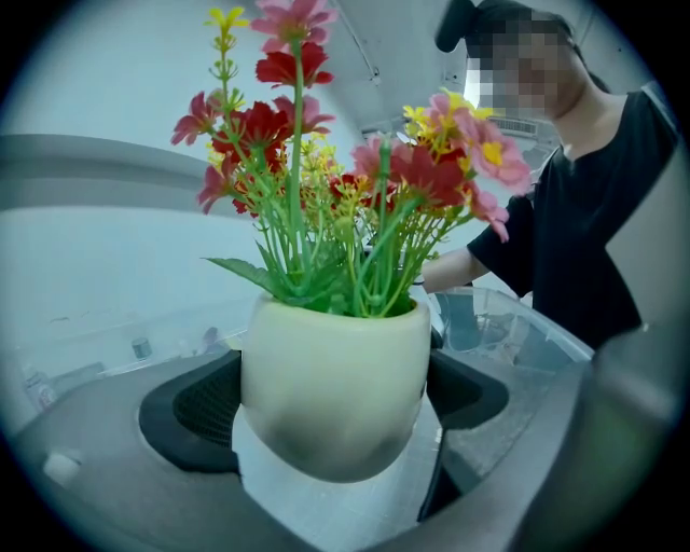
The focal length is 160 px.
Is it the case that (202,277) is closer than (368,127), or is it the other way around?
(202,277)

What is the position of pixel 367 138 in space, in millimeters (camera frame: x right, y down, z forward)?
(416, -2169, 2164)

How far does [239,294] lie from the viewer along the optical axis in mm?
742

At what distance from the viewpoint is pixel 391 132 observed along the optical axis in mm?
1925

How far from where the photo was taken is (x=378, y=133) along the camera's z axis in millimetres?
2020

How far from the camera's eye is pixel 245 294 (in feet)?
2.525

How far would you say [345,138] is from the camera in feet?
4.797

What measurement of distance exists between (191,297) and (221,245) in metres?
0.267

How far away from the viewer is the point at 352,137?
5.396ft

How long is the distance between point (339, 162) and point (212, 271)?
139.4 cm

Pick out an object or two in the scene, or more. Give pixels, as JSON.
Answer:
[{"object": "rounded cream pot", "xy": [329, 376]}]

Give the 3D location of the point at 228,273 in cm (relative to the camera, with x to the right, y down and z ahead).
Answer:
(-53.7, 0.1, 68.4)

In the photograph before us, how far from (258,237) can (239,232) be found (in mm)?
115

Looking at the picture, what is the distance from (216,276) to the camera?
63.0cm

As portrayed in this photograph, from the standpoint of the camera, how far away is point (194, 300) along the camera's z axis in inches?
21.19

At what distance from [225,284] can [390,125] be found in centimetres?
279.7

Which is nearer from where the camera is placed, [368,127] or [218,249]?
[218,249]
